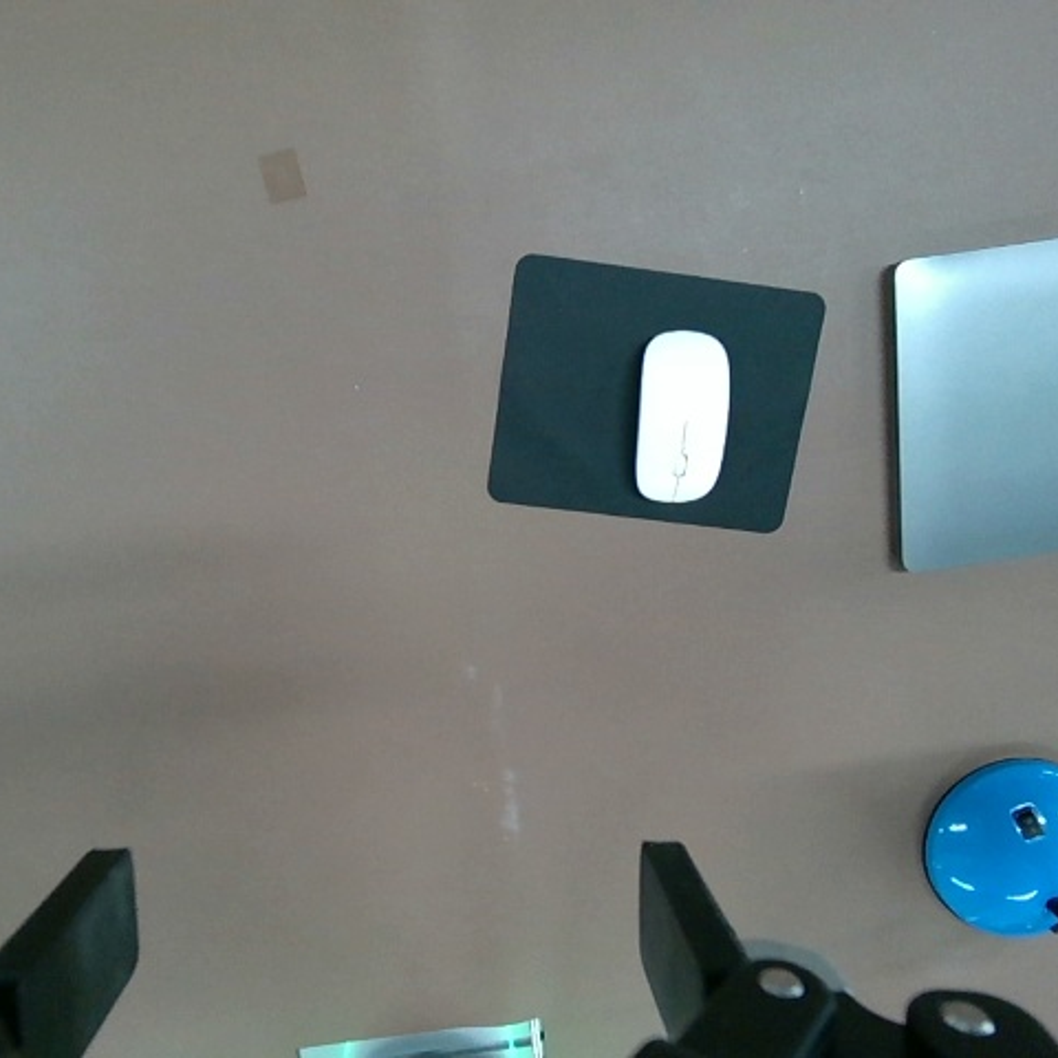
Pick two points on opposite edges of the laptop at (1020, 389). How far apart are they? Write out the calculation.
Physical span: about 21.1 cm
Edges: (1017, 246), (1025, 557)
Span in pixels = sqrt((1025 - 1017)^2 + (557 - 246)^2) = 311 px
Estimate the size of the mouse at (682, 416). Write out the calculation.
Physical span: about 11.1 cm
Edges: (678, 500), (688, 331)
Span in pixels = sqrt((688 - 678)^2 + (500 - 331)^2) = 169 px
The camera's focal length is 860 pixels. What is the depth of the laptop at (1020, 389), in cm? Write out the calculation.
Distance = focal length * physical span / span in pixels = 860 * 21.1 / 311 = 58.3 cm
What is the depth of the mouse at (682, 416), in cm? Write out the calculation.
Distance = focal length * physical span / span in pixels = 860 * 11.1 / 169 = 56.5 cm
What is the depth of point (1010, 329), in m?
0.56
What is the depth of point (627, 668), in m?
0.61
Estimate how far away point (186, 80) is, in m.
0.52
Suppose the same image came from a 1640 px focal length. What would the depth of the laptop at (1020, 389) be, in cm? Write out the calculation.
Distance = focal length * physical span / span in pixels = 1640 * 21.1 / 311 = 111.3 cm
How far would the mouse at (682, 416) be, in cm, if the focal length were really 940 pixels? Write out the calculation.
Distance = focal length * physical span / span in pixels = 940 * 11.1 / 169 = 61.7 cm
